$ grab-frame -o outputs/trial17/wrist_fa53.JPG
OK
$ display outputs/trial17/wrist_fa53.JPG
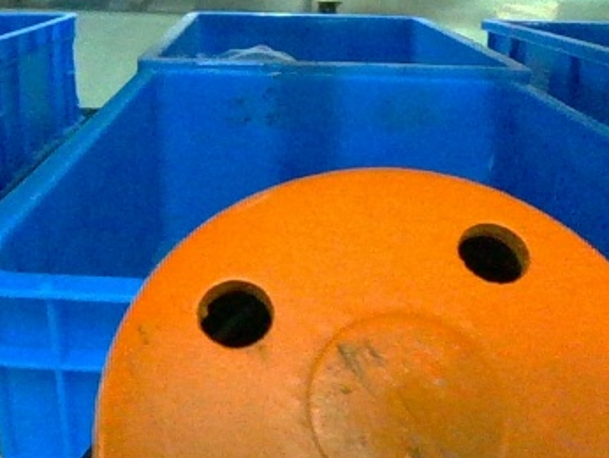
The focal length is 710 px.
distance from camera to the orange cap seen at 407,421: 69 mm
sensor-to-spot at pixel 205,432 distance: 68 mm
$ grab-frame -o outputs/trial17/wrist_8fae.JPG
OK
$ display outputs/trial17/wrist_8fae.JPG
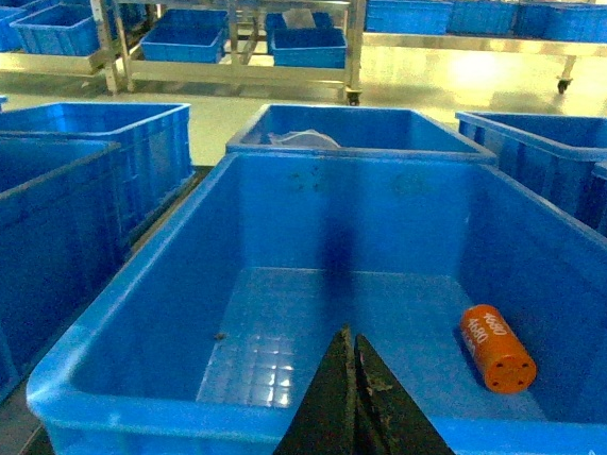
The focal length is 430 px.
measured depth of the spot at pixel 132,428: 139 mm
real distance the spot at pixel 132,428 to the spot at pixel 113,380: 70 mm
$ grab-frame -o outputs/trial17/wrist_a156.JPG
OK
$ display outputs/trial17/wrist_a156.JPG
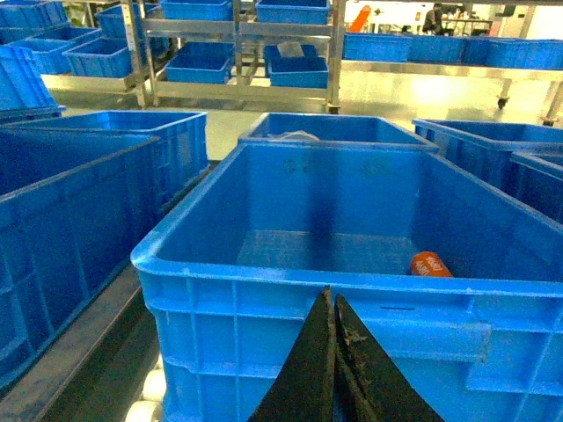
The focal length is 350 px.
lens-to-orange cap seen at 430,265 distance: 459 mm
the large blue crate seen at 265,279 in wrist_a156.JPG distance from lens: 196 mm
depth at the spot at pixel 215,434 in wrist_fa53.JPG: 68 mm
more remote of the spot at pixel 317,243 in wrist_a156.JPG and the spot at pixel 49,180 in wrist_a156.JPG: the spot at pixel 317,243 in wrist_a156.JPG
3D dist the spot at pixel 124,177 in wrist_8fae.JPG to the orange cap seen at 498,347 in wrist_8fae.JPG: 555 mm
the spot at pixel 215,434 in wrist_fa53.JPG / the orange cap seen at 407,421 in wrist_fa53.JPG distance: 18 mm
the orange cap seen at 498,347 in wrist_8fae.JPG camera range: 379 mm
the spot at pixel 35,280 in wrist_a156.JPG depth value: 343 mm
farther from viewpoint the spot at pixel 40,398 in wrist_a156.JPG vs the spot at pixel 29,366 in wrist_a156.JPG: the spot at pixel 29,366 in wrist_a156.JPG
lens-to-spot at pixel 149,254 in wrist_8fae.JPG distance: 262 mm
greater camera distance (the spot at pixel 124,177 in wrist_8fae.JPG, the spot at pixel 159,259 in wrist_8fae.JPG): the spot at pixel 124,177 in wrist_8fae.JPG
